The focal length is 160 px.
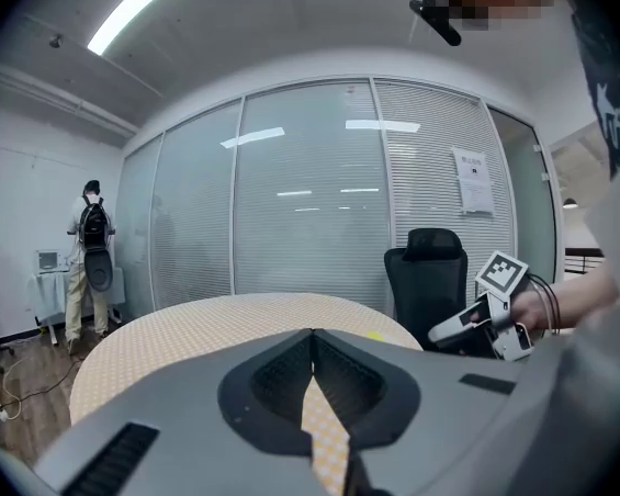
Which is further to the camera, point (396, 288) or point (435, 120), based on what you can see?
point (435, 120)

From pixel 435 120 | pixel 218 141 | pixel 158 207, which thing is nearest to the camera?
pixel 435 120

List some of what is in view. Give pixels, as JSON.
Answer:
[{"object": "person", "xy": [79, 285]}]

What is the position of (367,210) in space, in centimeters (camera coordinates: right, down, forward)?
(35.3, -23.5, 98.8)

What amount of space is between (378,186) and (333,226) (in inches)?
15.32

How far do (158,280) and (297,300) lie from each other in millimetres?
1475

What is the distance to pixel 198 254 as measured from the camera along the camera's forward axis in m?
1.17

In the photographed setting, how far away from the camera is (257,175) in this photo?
109.5 cm

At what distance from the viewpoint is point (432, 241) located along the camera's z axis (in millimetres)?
765

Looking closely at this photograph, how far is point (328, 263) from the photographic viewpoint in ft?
3.36

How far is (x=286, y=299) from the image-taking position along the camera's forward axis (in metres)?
0.84

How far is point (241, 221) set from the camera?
1.11 meters

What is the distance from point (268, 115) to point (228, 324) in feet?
4.71

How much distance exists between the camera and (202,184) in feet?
3.83

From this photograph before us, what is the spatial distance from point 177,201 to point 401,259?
1777 millimetres

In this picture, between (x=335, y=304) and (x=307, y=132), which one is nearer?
(x=335, y=304)

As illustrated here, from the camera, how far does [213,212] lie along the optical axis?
3.768 feet

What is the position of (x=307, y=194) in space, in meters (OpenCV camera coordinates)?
(-0.014, -0.344, 1.043)
